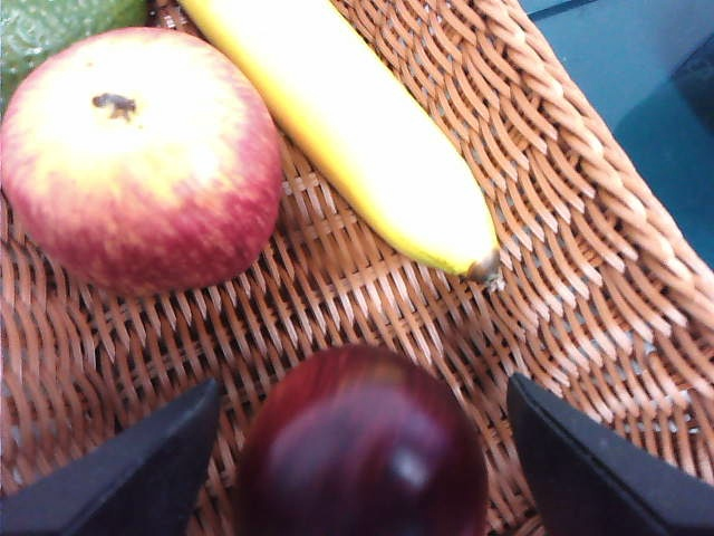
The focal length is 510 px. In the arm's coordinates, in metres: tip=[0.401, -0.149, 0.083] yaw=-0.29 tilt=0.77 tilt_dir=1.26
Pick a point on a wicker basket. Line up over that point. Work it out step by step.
Wicker basket: at (600, 313)
Where the gripper would land: (369, 390)
Error right in the picture ≈ 0.068 m
Error up in the picture ≈ 0.025 m
Picture right, in the arm's axes = (cos(yaw), sin(yaw)) = (cos(-0.29), sin(-0.29)) = (0.958, -0.286)
Picture up, in the arm's axes = (-sin(yaw), cos(yaw)) = (0.286, 0.958)
Move = error right × picture right + error up × picture up = 0.068 × (0.958, -0.286) + 0.025 × (0.286, 0.958) = (0.072, 0.005) m
New position = tip + move = (0.401, -0.149) + (0.072, 0.005) = (0.473, -0.144) m
Distance to move = √(0.072² + 0.005²) = 0.072 m
Lined up before moving (within 0.02 m)? 0.072 ≥ 0.02, so no
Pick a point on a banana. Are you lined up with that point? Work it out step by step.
Banana: at (328, 89)
Where the gripper would land: (369, 390)
Error right in the picture ≈ -0.012 m
Error up in the picture ≈ 0.090 m
Picture right, in the arm's axes = (cos(yaw), sin(yaw)) = (cos(-0.29), sin(-0.29)) = (0.958, -0.286)
Picture up, in the arm's axes = (-sin(yaw), cos(yaw)) = (0.286, 0.958)
Move = error right × picture right + error up × picture up = -0.012 × (0.958, -0.286) + 0.090 × (0.286, 0.958) = (0.014, 0.090) m
New position = tip + move = (0.401, -0.149) + (0.014, 0.090) = (0.415, -0.059) m
Distance to move = √(0.014² + 0.090²) = 0.091 m
Lined up (within 0.02 m)? 0.091 ≥ 0.02, so no
